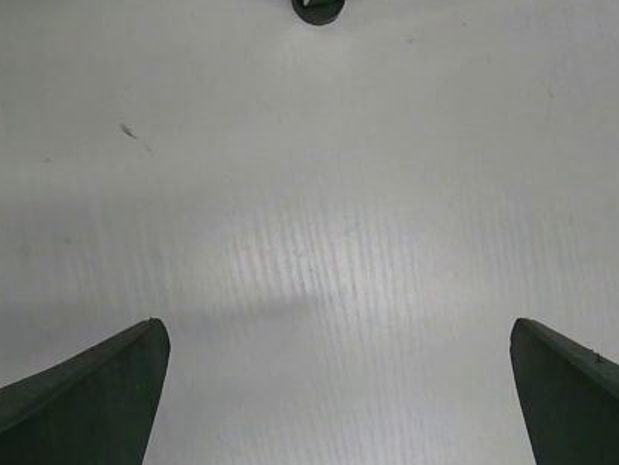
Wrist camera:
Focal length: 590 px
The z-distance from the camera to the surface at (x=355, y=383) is 0.27 metres.
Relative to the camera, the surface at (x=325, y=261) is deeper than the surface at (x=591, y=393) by 0.17 metres.
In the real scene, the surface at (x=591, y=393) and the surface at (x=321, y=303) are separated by 0.17 metres, point to point.
